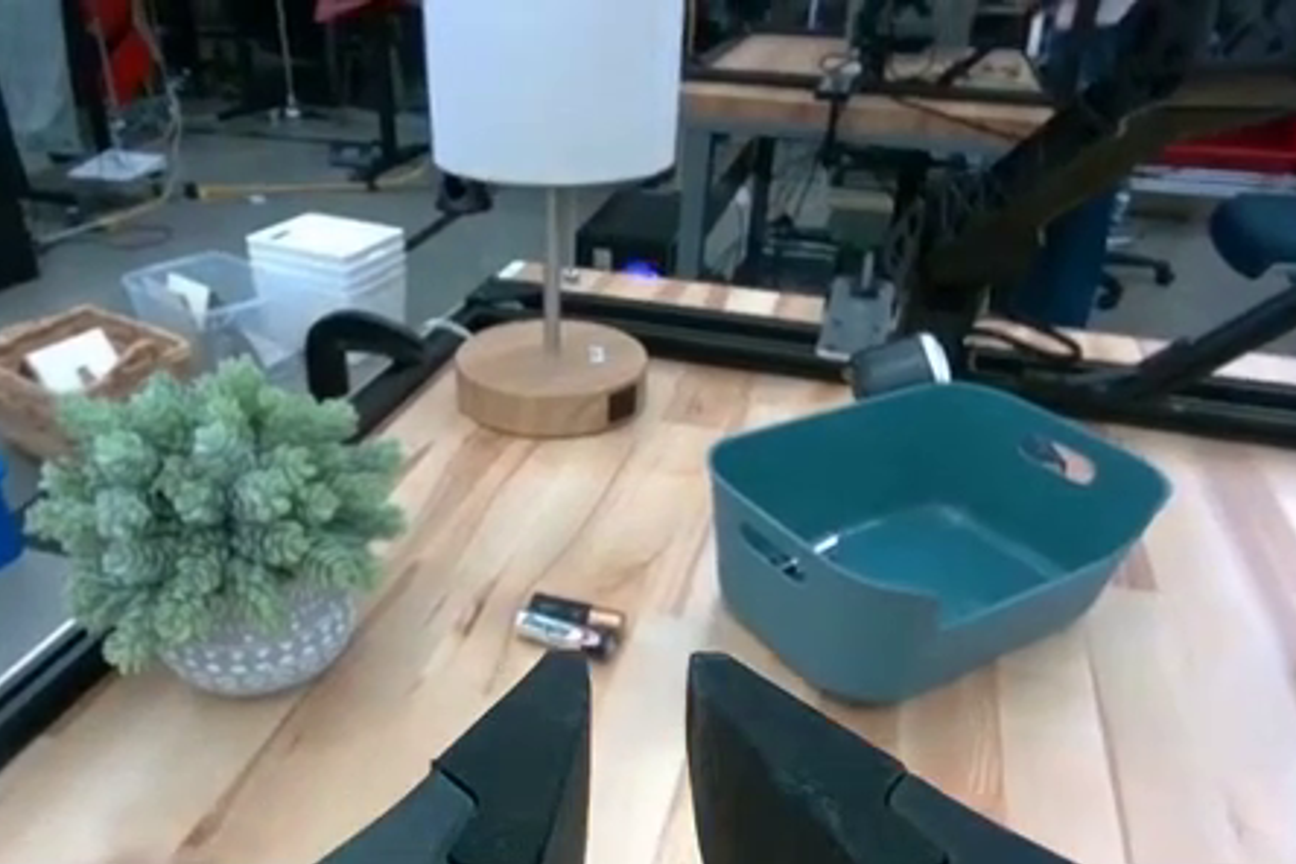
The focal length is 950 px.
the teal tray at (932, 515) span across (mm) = 220
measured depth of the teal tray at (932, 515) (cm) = 55.7
